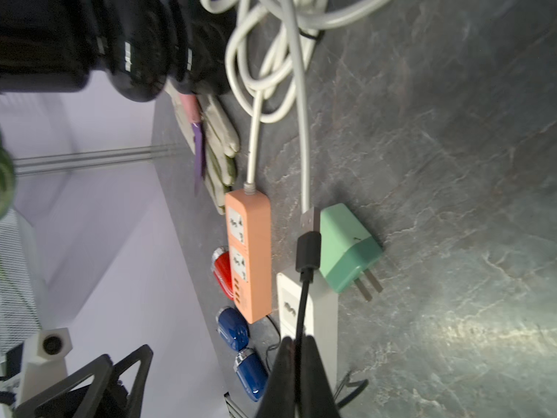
Measured from the camera, the farther of the orange power strip and the green adapter is the orange power strip.
The real-world length of the orange power strip comes to approximately 155mm.
